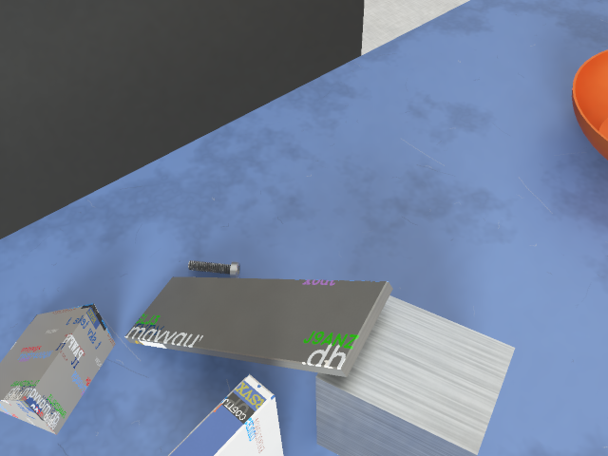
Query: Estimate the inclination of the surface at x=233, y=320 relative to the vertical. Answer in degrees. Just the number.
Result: 57
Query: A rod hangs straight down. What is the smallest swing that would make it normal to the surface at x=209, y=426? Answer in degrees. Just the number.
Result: 0
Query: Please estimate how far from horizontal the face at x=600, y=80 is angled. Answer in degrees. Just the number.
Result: 53
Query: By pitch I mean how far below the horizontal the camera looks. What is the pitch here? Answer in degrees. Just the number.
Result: 51
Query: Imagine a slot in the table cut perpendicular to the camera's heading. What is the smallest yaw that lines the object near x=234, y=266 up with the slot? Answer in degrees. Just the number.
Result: 8
